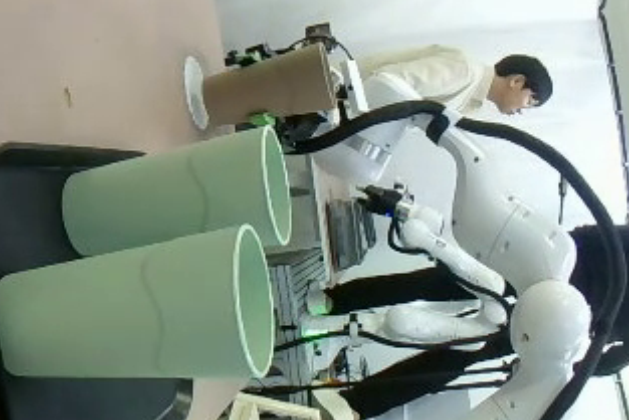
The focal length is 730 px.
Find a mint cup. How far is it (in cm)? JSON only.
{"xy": [224, 181], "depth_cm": 46.0}
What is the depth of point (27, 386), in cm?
45.7
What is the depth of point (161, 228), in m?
0.48
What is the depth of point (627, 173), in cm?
382.7
